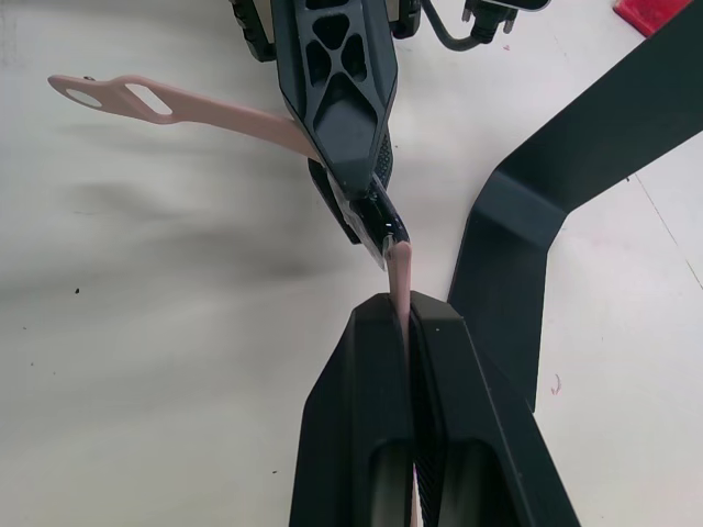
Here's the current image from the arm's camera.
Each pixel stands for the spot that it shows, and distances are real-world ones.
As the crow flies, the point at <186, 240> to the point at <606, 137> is 7.7 inches.
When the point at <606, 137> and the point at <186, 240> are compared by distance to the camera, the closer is the point at <186, 240>.
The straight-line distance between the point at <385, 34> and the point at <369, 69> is 0.4 inches.
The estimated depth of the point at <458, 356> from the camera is 2.7 inches.
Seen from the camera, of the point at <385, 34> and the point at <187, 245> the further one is the point at <187, 245>.
